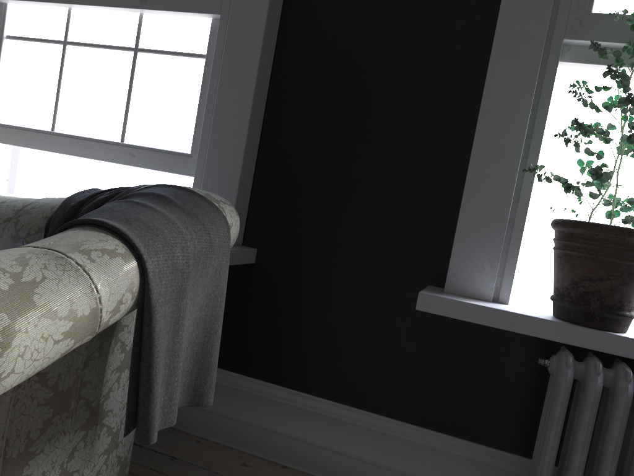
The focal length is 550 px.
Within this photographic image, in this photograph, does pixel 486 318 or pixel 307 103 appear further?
pixel 307 103

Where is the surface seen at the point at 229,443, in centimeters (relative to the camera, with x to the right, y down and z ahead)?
(-40, 89, 251)

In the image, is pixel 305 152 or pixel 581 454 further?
pixel 305 152

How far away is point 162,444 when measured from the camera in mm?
2415

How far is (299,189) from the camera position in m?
2.43

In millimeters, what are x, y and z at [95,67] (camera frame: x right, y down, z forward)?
(-1100, -899, 2719)

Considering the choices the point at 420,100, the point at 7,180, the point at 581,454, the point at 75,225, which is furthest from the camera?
the point at 7,180

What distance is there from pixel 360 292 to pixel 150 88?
1.40 m

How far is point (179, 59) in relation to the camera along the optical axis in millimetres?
2571

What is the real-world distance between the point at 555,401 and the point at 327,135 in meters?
1.37

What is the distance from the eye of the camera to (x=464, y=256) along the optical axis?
2079 mm

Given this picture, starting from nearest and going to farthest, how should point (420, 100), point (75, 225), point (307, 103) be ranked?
point (75, 225) → point (420, 100) → point (307, 103)

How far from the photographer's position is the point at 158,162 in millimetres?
2583

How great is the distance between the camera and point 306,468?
2.39 m

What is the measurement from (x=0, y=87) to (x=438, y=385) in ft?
8.77

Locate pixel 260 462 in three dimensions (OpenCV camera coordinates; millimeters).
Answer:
(-250, 938, 2420)

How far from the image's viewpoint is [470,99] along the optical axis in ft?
7.20

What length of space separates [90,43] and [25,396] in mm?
2120

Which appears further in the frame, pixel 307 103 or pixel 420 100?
pixel 307 103

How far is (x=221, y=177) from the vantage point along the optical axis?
94.1 inches

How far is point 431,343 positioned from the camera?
2.26 metres

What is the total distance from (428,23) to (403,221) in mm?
812

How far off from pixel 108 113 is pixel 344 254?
1.38 metres
